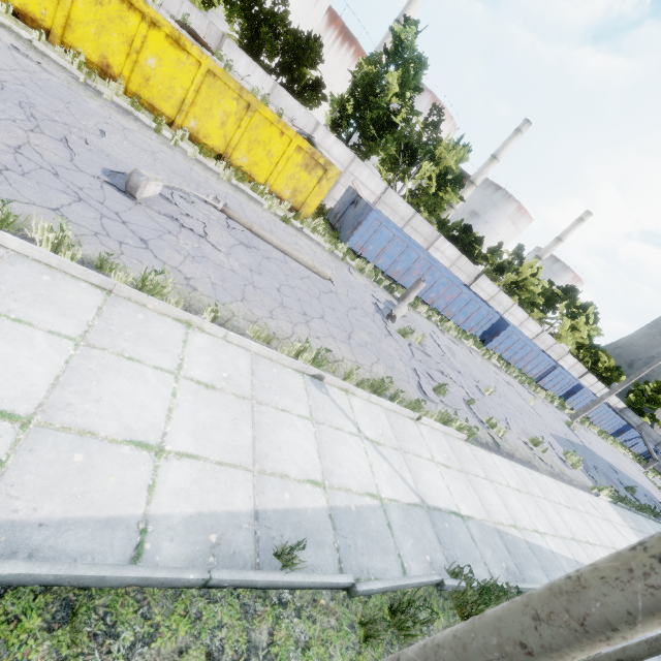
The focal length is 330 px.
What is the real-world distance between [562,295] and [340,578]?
47327mm

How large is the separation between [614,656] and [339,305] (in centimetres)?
803

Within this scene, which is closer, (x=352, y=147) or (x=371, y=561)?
(x=371, y=561)

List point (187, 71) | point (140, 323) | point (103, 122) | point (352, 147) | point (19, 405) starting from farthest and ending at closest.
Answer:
point (352, 147)
point (187, 71)
point (103, 122)
point (140, 323)
point (19, 405)

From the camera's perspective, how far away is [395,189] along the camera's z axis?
27094 mm

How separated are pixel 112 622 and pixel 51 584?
45 centimetres

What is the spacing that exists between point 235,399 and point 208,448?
0.85m

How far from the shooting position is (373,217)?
612 inches

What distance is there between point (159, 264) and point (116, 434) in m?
3.15

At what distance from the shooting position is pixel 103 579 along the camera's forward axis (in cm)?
212

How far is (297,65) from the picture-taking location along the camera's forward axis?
2111cm

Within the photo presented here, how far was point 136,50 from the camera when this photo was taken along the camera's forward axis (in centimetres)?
1040

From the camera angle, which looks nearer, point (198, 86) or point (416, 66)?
point (198, 86)

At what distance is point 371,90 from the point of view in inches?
762

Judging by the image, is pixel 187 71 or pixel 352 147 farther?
pixel 352 147

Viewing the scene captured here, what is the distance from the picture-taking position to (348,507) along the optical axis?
4.09m

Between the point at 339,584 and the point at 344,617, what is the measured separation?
27cm

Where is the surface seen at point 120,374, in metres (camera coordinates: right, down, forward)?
(-2.16, 0.45, 3.40)

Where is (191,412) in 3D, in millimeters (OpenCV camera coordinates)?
(-1524, 901, 3625)

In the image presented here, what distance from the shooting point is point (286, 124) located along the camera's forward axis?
1238cm

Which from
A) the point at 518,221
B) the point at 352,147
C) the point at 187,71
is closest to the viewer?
the point at 187,71

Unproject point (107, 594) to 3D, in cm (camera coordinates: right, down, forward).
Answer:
(-146, 174, 217)

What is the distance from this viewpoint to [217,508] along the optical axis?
120 inches
